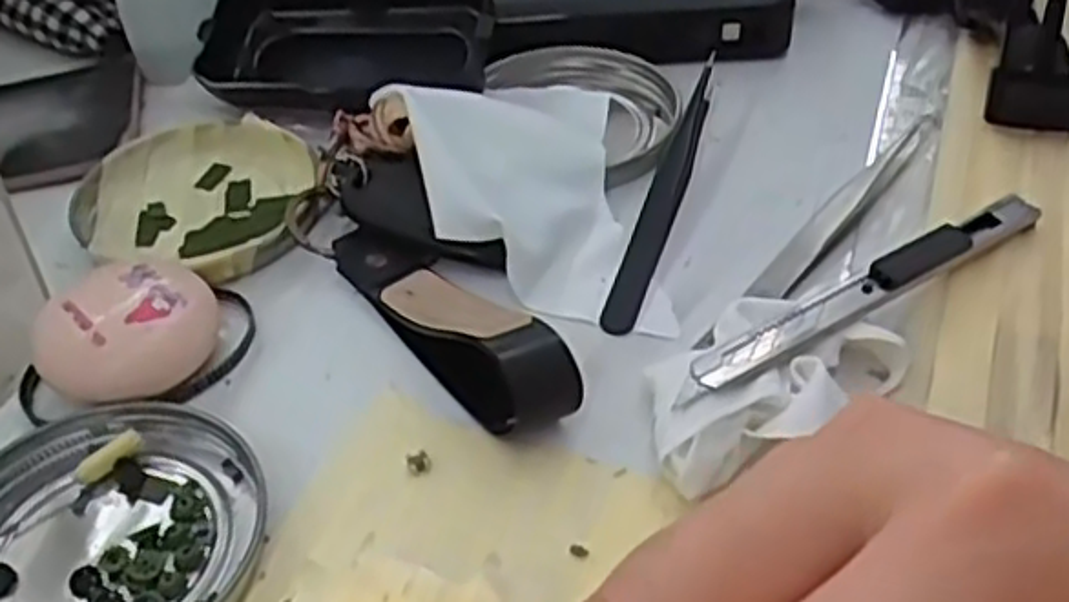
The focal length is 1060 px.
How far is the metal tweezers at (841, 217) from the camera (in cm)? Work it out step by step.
Edges: (936, 113), (761, 297)
Actual size across the line of sight ≈ 8.0 cm
Size in pixels = sqrt((936 - 761)^2 + (297 - 113)^2) = 254 px
Depth = focal length * actual size / size in pixels = 1060 * 8.0 / 254 = 33.4 cm
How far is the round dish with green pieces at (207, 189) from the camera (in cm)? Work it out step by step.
Edges: (76, 187), (312, 187)
Actual size across the line of sight ≈ 7.9 cm
Size in pixels = 312 - 76 = 236 px
Depth = focal length * actual size / size in pixels = 1060 * 7.9 / 236 = 35.5 cm
